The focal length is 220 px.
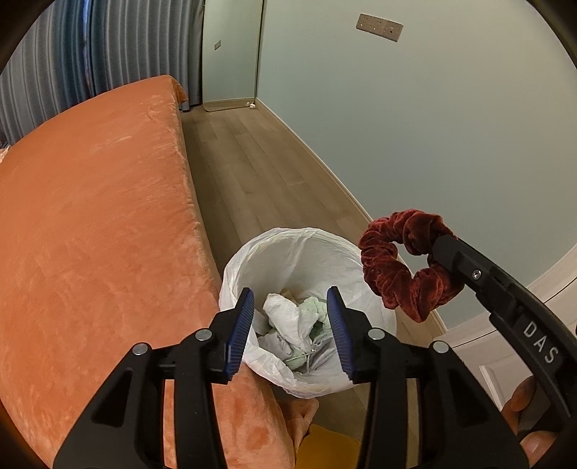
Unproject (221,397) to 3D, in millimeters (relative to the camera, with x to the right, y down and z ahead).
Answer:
(-87, 210, 219)

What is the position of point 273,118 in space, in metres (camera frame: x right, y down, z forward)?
(-0.130, -0.924, 1.600)

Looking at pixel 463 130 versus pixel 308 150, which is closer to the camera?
pixel 463 130

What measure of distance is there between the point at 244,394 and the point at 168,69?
201.7 cm

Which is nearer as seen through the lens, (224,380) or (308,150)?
(224,380)

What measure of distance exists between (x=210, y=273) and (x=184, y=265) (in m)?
0.047

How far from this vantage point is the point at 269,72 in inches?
56.51

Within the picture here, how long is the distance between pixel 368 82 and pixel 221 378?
1087 millimetres

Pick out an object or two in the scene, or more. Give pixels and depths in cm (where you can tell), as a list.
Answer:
- dark red scrunchie (408, 267)
- bin (289, 249): 37.0 cm
- orange bed (90, 235)
- wall (433, 126): 61.4 cm

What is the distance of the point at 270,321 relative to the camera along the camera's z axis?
0.375 meters

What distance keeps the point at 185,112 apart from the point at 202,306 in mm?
1902

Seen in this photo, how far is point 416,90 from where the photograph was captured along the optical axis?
0.600 meters

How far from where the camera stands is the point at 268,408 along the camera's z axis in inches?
9.26

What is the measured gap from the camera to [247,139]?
1420 millimetres

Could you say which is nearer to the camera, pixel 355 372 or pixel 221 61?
pixel 355 372

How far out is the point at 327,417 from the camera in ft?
1.875

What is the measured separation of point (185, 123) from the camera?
1.461m

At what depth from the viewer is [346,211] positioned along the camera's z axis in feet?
3.810
